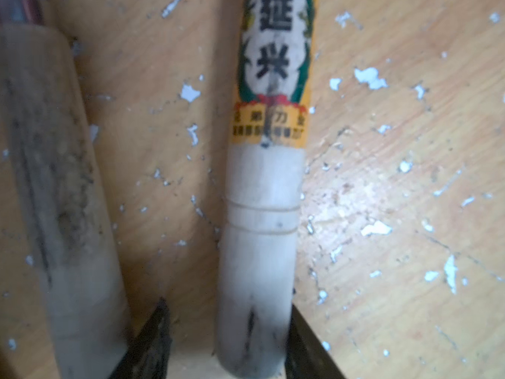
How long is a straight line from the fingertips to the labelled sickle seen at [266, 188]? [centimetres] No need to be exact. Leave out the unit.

5

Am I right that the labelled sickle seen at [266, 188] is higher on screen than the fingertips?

yes

